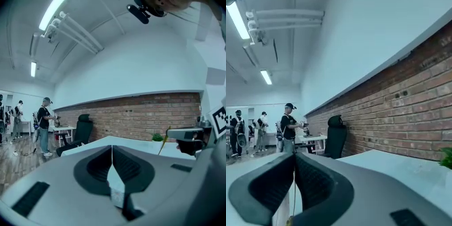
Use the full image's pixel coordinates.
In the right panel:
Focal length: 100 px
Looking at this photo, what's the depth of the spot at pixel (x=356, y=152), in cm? 132.1 cm
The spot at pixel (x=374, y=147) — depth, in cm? 105.9 cm
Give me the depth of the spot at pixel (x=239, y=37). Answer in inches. 48.8 in
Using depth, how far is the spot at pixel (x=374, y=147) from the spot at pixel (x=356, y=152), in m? 0.324 m
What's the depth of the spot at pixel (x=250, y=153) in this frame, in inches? 105.2 in
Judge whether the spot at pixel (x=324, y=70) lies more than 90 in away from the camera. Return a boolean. False
